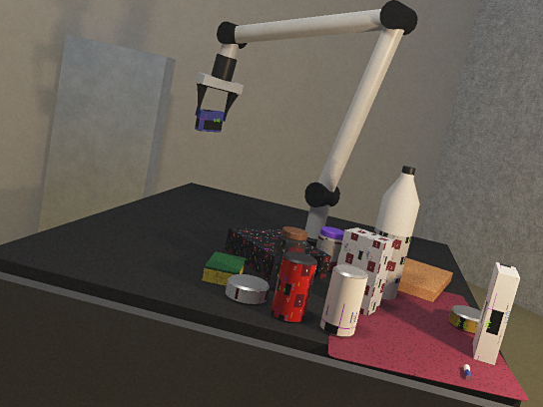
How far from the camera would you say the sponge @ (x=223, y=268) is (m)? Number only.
1.16

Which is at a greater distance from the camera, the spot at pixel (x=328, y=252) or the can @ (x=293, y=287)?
spot at pixel (x=328, y=252)

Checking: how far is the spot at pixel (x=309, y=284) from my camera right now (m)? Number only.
1.03

